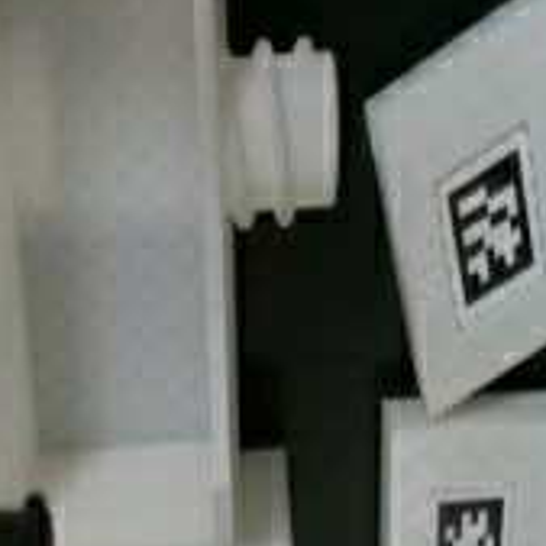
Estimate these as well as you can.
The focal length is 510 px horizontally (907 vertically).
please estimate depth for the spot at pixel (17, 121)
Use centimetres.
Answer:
14.3cm
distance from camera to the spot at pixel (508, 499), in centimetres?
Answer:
15.4cm
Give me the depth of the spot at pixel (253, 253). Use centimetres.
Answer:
15.2cm
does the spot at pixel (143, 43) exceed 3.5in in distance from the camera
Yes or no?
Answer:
yes
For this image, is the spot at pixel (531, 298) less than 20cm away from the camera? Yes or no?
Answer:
yes
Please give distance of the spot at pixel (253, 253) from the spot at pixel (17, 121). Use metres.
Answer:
0.069m
